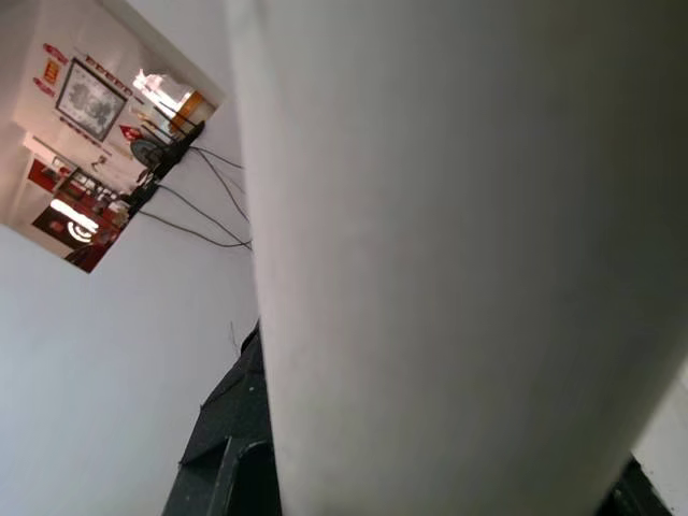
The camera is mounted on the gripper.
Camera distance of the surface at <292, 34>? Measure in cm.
6.5 cm
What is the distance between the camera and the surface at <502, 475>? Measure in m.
0.063 m
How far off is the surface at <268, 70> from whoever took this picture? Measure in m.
0.077 m
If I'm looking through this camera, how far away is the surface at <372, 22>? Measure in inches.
1.6 in
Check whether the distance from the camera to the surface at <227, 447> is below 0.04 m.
no
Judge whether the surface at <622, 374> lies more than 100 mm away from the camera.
no
